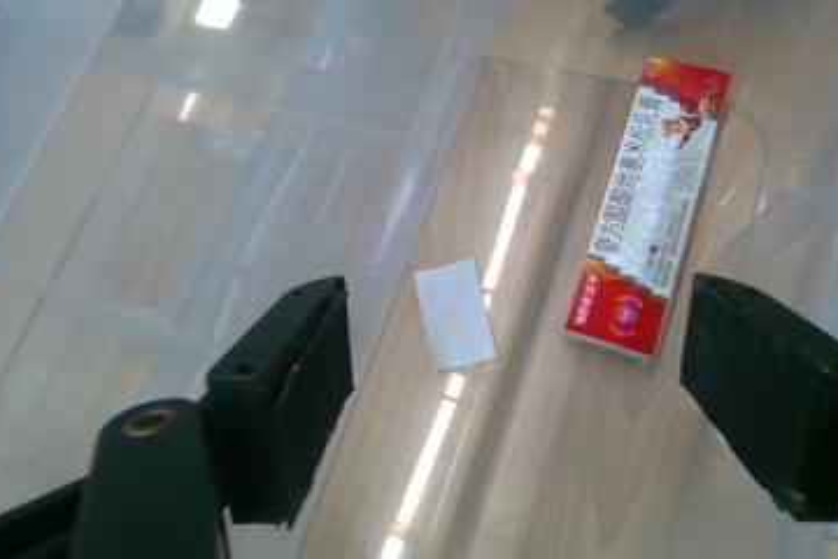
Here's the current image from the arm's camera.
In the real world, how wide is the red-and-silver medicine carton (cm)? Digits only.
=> 3.7
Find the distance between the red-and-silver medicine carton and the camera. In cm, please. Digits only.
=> 22.2
